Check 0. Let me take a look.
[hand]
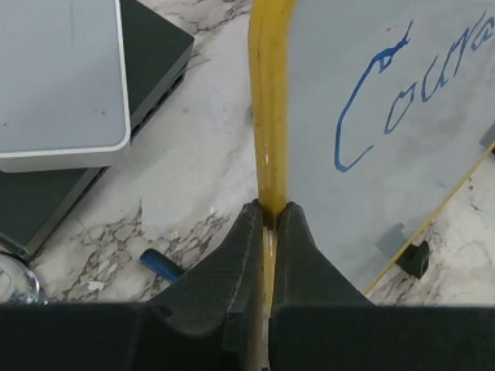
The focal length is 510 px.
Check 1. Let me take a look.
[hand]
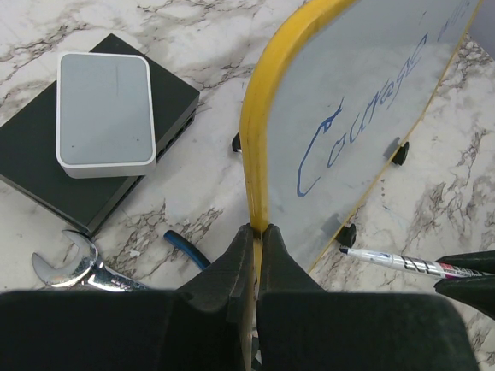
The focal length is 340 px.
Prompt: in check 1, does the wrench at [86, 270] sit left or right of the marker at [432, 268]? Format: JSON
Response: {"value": "left"}

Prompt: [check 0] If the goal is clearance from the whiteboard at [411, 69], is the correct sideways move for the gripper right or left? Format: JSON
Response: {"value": "left"}

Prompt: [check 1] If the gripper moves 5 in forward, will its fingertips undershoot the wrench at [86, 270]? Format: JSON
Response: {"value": false}

